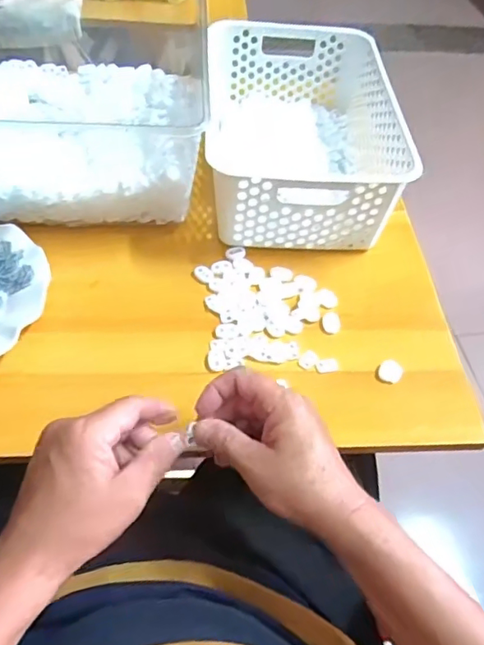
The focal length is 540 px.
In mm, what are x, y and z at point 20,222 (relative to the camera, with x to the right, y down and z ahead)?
(-233, -105, 564)

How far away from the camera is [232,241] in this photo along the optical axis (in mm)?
575

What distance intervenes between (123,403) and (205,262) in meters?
0.236

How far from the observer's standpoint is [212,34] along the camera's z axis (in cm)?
67.3

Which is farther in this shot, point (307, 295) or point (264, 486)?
point (307, 295)

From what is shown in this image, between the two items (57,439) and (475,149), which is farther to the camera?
(475,149)

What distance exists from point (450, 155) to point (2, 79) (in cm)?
164.5

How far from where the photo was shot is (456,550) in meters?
1.109

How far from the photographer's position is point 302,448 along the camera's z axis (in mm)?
357

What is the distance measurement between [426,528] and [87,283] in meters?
0.969

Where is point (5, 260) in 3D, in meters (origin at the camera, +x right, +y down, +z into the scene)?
(-0.234, -0.062, 0.531)

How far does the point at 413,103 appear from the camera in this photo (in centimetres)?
188.4

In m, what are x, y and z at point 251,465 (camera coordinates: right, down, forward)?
(0.006, 0.095, 0.359)

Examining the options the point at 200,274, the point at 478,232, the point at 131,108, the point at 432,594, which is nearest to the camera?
the point at 432,594

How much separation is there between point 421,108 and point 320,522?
187.3cm

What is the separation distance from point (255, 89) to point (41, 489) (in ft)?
1.937

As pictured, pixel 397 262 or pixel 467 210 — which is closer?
pixel 397 262

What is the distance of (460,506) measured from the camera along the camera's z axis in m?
1.092

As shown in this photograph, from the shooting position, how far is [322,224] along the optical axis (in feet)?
1.812

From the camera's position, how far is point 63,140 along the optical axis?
62.7cm

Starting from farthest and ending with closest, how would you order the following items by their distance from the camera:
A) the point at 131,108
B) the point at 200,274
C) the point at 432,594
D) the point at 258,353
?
the point at 131,108 > the point at 200,274 > the point at 258,353 > the point at 432,594

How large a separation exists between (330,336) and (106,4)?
76.1cm

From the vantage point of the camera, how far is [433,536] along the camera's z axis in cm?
115.1
